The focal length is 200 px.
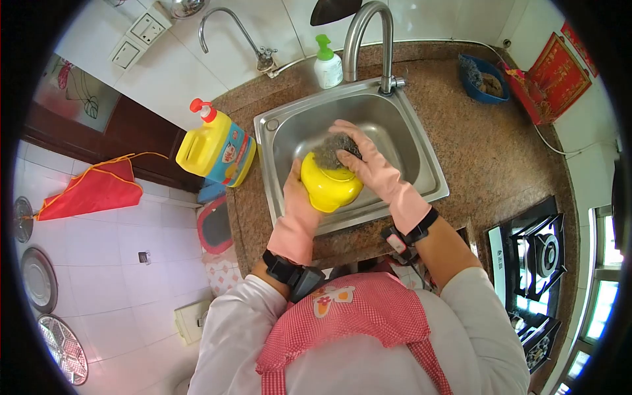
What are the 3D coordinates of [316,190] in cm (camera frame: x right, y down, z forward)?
(-0.8, -2.6, 33.5)

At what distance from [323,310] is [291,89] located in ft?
1.933

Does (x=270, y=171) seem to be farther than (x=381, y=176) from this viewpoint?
Yes

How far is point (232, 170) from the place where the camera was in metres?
0.456

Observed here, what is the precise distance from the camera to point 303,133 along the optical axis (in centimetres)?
60.6

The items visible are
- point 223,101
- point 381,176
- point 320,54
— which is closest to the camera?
point 381,176

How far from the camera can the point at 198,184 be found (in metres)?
1.339

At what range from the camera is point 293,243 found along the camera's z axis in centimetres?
31.0

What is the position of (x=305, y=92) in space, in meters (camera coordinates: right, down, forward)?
(-0.046, -0.338, 0.532)

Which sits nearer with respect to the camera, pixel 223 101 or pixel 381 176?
pixel 381 176

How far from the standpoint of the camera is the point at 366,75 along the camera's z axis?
505 mm

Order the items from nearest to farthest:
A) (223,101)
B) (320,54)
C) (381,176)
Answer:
(381,176), (320,54), (223,101)

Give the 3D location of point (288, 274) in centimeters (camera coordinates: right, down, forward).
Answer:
(-5.2, 11.2, 31.3)

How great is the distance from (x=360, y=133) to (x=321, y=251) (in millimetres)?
279

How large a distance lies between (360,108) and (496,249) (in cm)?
61.1

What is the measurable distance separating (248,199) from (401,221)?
0.393 meters

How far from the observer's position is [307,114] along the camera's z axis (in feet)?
1.906

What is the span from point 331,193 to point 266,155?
287mm

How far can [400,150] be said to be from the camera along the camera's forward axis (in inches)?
23.79

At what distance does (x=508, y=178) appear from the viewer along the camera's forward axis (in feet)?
1.293

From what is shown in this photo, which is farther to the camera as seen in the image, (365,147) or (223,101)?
(223,101)

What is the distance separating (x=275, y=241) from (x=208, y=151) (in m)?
0.236

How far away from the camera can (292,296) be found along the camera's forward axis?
12.33 inches
